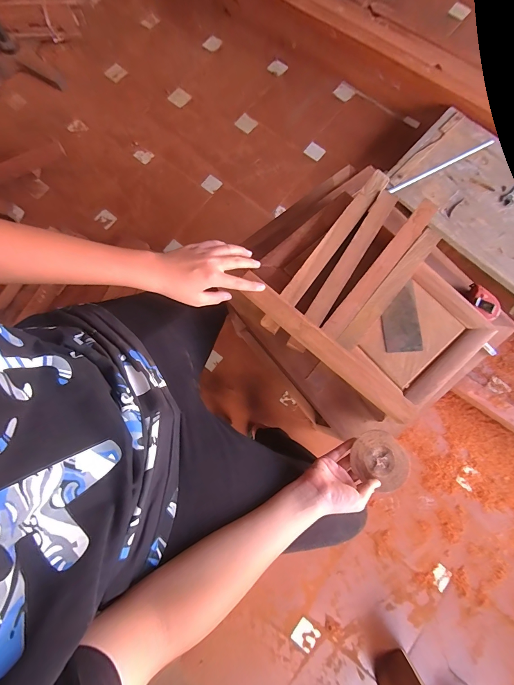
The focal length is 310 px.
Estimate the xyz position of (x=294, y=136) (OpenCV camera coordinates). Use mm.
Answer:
(158, -871, 1325)

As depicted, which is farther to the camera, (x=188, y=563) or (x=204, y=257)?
(x=204, y=257)

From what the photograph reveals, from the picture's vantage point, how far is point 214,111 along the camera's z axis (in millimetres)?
1333

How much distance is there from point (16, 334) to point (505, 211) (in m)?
1.426

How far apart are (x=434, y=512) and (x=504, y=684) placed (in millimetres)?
490

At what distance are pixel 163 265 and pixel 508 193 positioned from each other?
4.201ft

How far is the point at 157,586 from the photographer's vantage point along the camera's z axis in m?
0.343

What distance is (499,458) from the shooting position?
3.396 feet

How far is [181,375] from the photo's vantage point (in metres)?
0.463

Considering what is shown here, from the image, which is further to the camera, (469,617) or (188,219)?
(188,219)

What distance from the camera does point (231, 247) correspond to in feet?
1.608

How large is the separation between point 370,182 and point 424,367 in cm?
34.7

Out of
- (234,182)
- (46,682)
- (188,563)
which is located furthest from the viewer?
(234,182)

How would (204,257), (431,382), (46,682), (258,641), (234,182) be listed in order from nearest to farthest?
(46,682) → (204,257) → (431,382) → (258,641) → (234,182)

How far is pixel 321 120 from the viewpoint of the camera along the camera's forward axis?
1.313 m

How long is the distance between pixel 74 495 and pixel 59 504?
0.012m

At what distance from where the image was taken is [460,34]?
1.456 meters

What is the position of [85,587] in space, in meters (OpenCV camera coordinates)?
(-0.122, 0.175, 0.224)

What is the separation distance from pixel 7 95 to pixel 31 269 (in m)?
1.680

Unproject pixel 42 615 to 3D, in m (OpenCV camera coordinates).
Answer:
(-0.137, 0.174, 0.201)

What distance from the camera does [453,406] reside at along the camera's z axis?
106.8 cm

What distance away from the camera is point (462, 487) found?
1013 mm

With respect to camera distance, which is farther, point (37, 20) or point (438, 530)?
point (37, 20)
